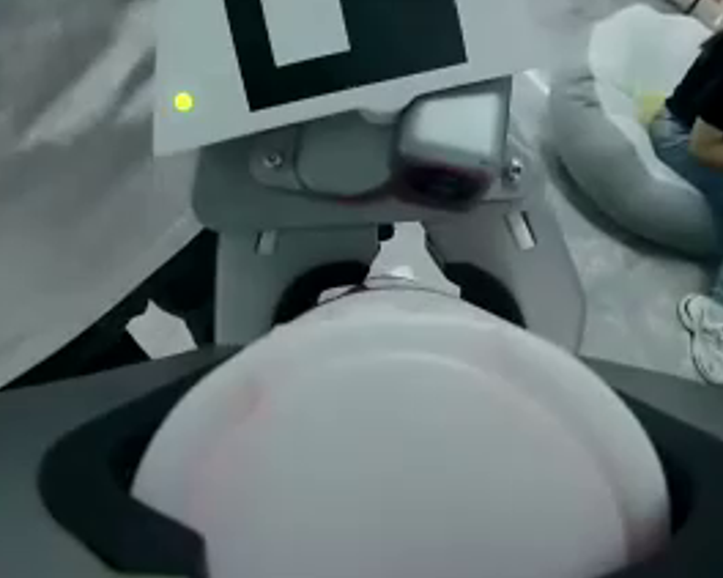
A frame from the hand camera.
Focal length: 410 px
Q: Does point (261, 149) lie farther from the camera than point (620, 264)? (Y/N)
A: N
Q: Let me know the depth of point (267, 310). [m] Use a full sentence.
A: The range from the camera to point (267, 310) is 0.129 meters.
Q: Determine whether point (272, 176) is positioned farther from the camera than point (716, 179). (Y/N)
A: N
